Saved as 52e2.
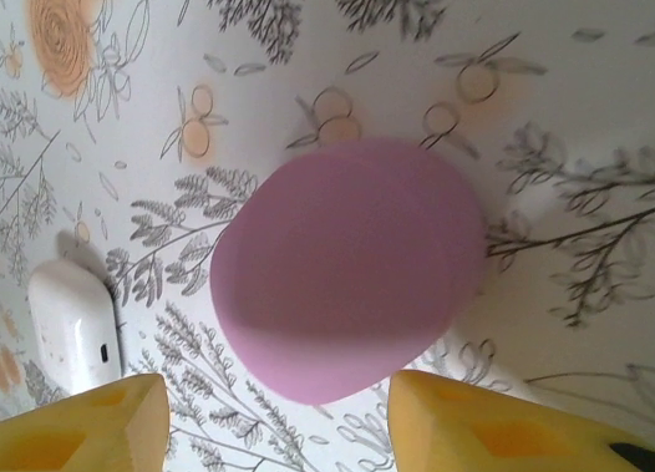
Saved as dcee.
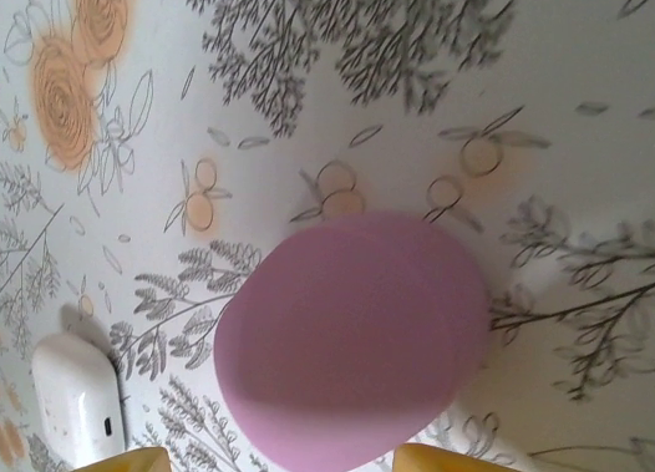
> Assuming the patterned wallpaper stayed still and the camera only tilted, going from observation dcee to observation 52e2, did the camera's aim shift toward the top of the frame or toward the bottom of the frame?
toward the bottom of the frame
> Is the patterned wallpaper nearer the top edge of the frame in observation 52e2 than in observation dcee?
yes
